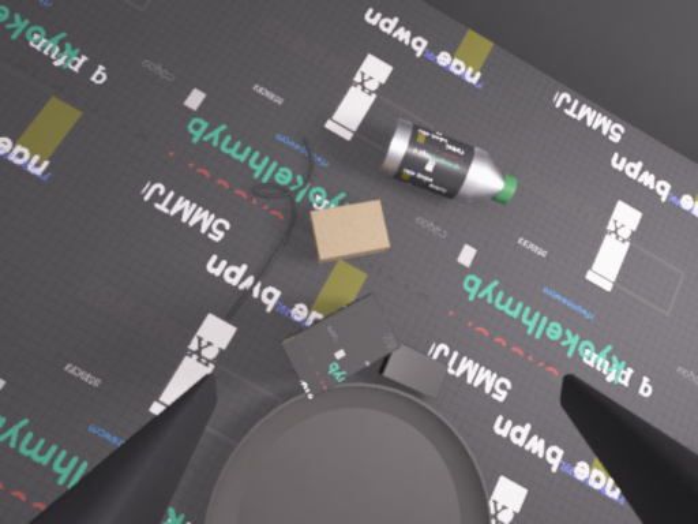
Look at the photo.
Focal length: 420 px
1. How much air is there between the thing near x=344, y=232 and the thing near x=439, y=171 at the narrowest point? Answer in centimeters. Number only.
3.0
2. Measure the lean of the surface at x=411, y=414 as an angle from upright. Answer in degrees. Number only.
62
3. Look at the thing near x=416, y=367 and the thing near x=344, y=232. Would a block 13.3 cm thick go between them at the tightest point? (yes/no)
no
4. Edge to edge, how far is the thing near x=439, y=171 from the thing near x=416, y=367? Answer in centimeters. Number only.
16.2
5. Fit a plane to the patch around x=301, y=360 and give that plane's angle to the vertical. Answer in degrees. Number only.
90
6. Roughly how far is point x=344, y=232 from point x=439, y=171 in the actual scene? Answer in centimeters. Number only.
11.5
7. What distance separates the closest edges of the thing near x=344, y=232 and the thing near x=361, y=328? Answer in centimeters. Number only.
4.6
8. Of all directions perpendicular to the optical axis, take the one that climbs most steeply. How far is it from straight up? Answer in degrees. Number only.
79
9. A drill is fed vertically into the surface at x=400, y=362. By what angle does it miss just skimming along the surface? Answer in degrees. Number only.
90
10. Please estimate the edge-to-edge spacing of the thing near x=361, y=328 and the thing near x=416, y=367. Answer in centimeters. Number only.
1.7
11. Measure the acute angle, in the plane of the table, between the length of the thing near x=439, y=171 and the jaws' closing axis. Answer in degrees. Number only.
19
